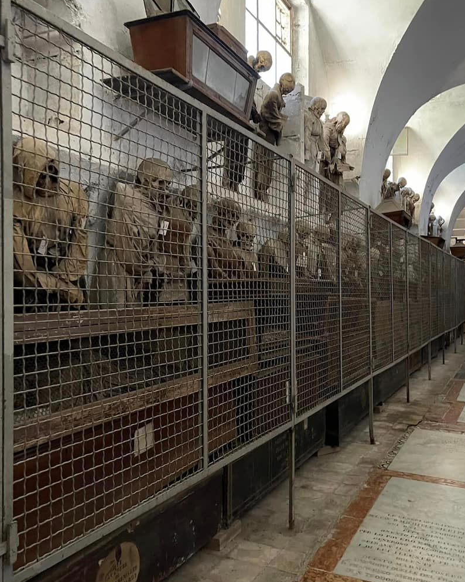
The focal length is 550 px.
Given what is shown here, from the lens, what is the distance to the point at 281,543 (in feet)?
10.1

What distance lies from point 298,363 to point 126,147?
190cm

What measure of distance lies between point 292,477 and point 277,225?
4.98ft

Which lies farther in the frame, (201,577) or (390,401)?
(390,401)

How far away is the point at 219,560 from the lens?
2.86 metres

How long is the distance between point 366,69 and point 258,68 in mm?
3765

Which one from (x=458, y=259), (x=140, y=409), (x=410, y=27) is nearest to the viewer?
(x=140, y=409)

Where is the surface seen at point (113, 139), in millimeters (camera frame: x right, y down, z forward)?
(-422, -535, 1927)

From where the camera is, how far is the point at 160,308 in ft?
7.10

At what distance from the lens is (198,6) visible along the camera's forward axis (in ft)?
15.9

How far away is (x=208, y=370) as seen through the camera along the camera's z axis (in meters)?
2.61

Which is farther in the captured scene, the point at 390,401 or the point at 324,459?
the point at 390,401

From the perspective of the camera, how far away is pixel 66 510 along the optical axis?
174 cm

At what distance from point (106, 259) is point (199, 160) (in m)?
0.73

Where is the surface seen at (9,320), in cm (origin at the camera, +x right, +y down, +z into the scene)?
(-58, 8, 140)

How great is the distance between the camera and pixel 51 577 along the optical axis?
6.31 ft

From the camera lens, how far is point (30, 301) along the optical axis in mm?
2140

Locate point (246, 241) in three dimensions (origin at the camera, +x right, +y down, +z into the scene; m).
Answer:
(0.08, -0.26, 2.89)

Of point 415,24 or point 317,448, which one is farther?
point 415,24

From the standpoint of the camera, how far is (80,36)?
5.43 feet

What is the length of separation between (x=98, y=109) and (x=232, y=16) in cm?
369

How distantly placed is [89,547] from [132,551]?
30 cm

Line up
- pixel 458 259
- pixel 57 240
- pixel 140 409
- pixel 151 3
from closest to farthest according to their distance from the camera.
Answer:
pixel 57 240, pixel 140 409, pixel 151 3, pixel 458 259
